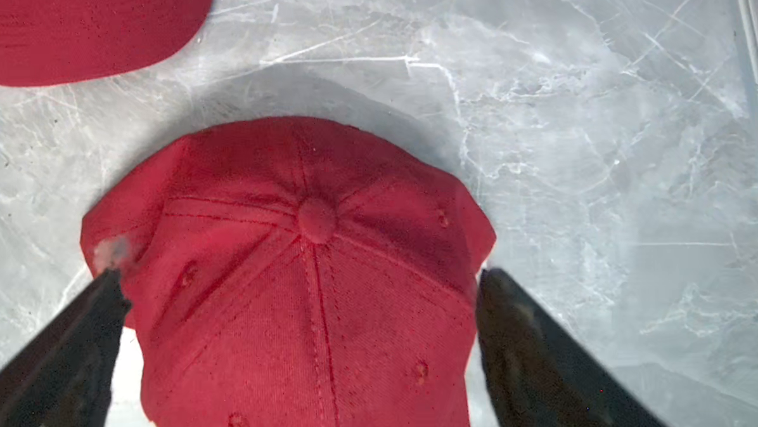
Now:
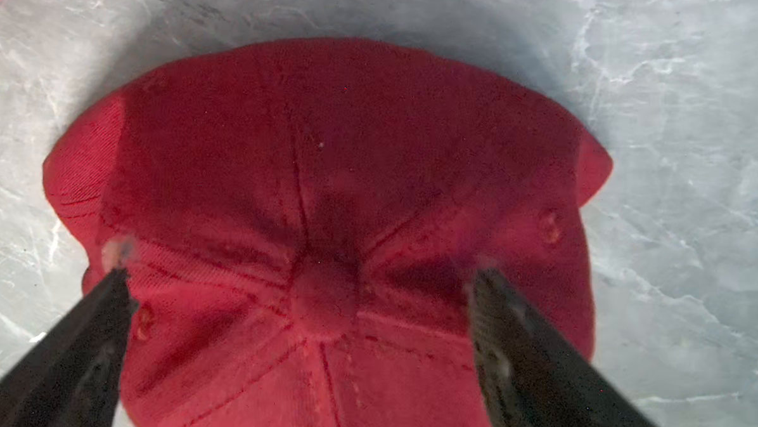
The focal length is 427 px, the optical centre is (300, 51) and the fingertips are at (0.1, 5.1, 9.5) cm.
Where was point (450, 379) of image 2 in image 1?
[388, 285]
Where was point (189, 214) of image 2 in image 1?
[235, 181]
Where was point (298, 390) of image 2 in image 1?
[300, 282]
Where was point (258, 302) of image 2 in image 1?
[278, 226]
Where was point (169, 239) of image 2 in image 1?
[221, 197]
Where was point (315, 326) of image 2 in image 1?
[313, 231]
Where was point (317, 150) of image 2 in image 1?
[312, 152]
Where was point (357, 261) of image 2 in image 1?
[335, 204]
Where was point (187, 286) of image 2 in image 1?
[232, 225]
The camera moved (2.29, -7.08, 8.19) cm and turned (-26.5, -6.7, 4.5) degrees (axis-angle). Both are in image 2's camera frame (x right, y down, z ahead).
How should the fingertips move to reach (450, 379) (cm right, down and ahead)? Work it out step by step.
In image 1: (388, 285)
Lens distortion: small
Corrected for the turn = (388, 285) rotated by (26.5, 6.7, -4.5) degrees = (437, 62)
Parallax in y = 62 − 379 = -317 px
Pixels from centre = 62 − 51 = 11 px
Depth = (focal length × move down − pixels from centre × move ahead) ÷ parallax = (427 × (-7.08) − 11 × 8.19) ÷ (-317) = (-3023.16 − 90.09) ÷ (-317) = -3113.25 ÷ (-317) = 9.8 cm
Right of the camera ≈ 3.5 cm
Down from the camera ≈ 7.0 cm
From the fingertips = (right, down, depth) − fingertips = (3.5, 7.0, 9.8) − (0.1, 5.1, 9.5) = (3.4, 1.9, 0.3) cm
Would the fingertips close on that exact spot? no
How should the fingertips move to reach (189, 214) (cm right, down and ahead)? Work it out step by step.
In image 1: (235, 181)
Lens distortion: small
Corrected for the turn = (235, 181) rotated by (26.5, 6.7, -4.5) degrees = (290, -19)
Parallax in y = -19 − 214 = -233 px
Pixels from centre = -19 − 51 = -70 px
Depth = (focal length × move down − pixels from centre × move ahead) ÷ parallax = (427 × (-7.08) − (-70) × 8.19) ÷ (-233) = (-3023.16 − (-573.3)) ÷ (-233) = -2449.86 ÷ (-233) = 10.5 cm
Right of the camera ≈ -2.7 cm
Down from the camera ≈ 3.7 cm
From the fingertips = (right, down, depth) − fingertips = (-2.7, 3.7, 10.5) − (0.1, 5.1, 9.5) = (-2.8, -1.4, 1.0) cm
Would the fingertips close on that exact spot? maybe
